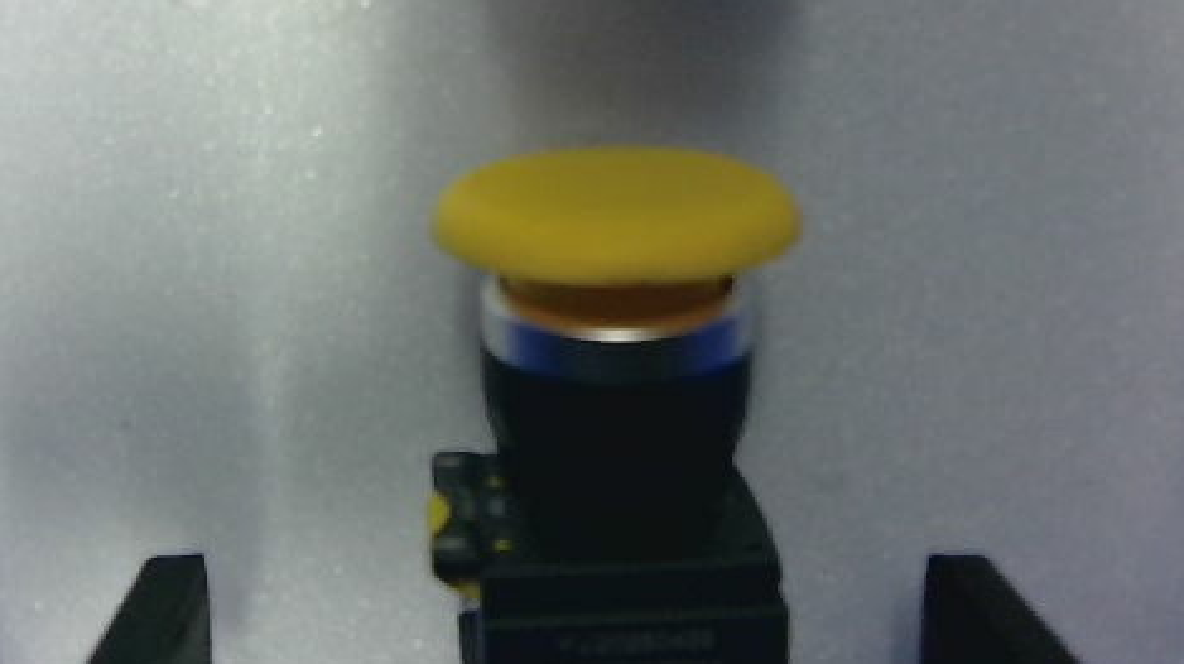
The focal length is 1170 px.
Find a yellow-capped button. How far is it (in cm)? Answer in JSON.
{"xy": [607, 215], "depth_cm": 12.3}
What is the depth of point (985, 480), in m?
0.153
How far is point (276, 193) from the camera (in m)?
0.145
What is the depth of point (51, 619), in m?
0.154
